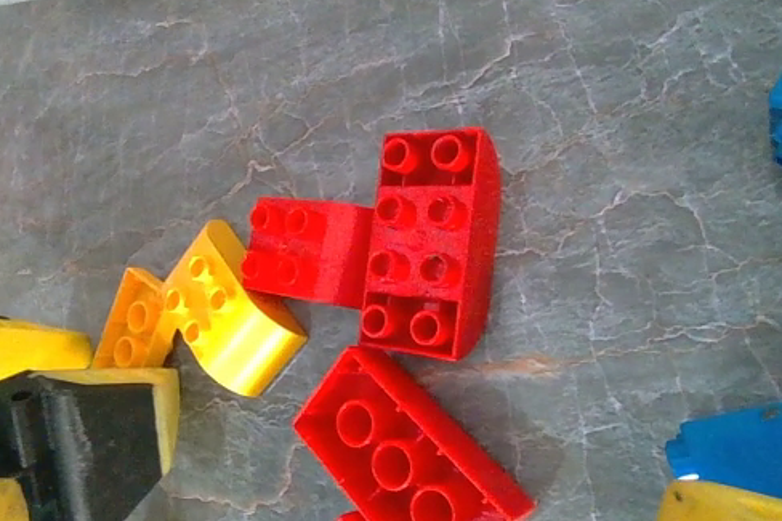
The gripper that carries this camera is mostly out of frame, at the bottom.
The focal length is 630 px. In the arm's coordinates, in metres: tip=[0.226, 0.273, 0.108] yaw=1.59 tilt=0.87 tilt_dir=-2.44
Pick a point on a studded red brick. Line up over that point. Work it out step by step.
Studded red brick: pixel (430, 241)
Spot straight below the gripper: (549, 459)
Offset right in the image ≈ -0.023 m
Offset up in the image ≈ 0.058 m
Image right, in the arm's axes = (cos(yaw), sin(yaw)) = (cos(1.59), sin(1.59)) = (-0.019, 1.000)
Image up, in the arm's axes = (-sin(yaw), cos(yaw)) = (-1.000, -0.019)
Move = offset right × image right + offset up × image up = -0.023 × (-0.019, 1.000) + 0.058 × (-1.000, -0.019) = (-0.058, -0.024) m
New position = tip + move = (0.226, 0.273) + (-0.058, -0.024) = (0.168, 0.249) m
Distance to move = √((-0.058)² + (-0.024)²) = 0.063 m
Lined up already (within 0.02 m)? 0.063 ≥ 0.02, so no
